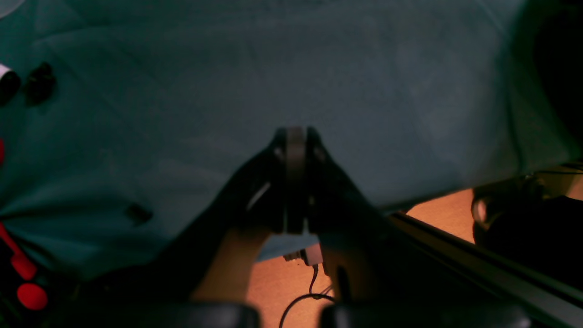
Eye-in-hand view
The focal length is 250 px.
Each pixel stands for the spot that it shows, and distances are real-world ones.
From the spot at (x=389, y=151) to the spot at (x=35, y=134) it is twenty-seven centimetres.
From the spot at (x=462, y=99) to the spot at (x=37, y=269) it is thirty-five centimetres.
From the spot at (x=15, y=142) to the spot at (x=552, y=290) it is forty-three centimetres.
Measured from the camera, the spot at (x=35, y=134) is eighteen centimetres away.
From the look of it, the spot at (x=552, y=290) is twenty centimetres from the camera.
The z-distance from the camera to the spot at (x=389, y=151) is twenty centimetres.
